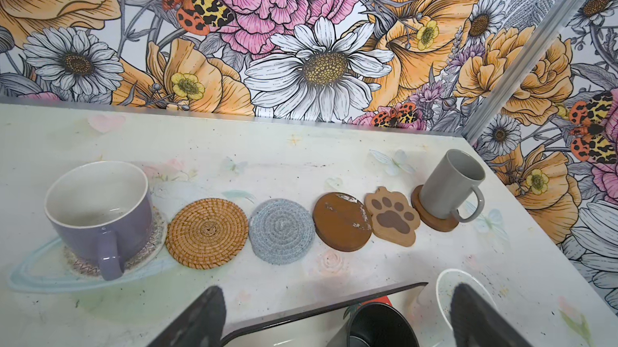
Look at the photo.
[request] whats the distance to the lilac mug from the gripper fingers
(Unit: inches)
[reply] 15.5
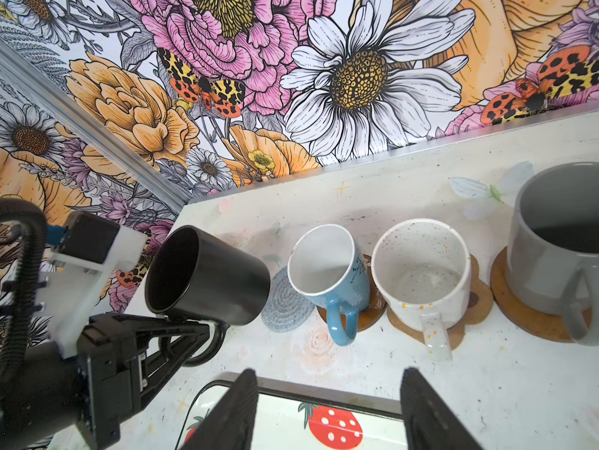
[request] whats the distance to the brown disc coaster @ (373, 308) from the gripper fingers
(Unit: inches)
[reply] 9.8
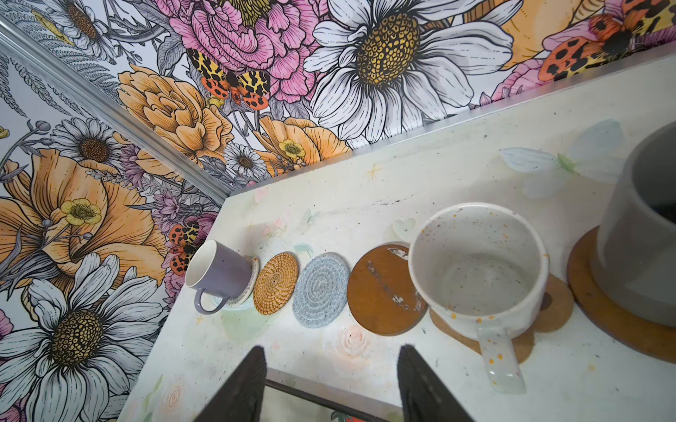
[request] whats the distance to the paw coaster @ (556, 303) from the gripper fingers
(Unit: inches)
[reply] 9.2
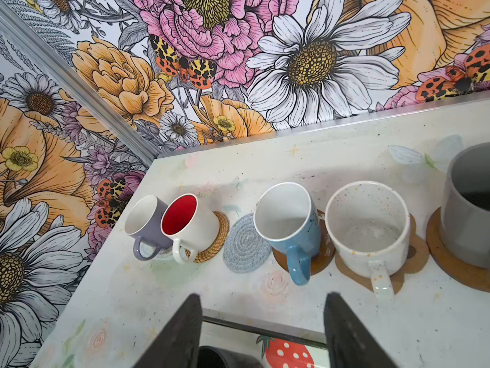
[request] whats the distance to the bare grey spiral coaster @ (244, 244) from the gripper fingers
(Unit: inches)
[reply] 13.7
